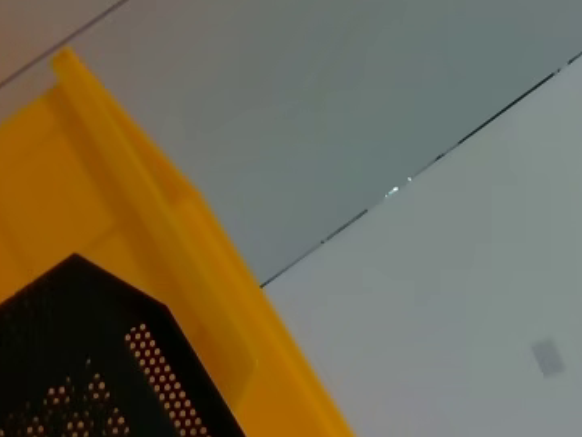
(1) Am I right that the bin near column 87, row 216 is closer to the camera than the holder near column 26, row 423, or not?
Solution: no
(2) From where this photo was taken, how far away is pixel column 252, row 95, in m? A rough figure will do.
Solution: It's 0.65 m away.
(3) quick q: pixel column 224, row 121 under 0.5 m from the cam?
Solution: no
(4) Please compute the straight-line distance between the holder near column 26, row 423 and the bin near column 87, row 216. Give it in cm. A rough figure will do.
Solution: Estimated: 16 cm.
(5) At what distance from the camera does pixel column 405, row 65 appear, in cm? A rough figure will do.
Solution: Roughly 73 cm from the viewpoint.
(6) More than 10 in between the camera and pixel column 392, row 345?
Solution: yes
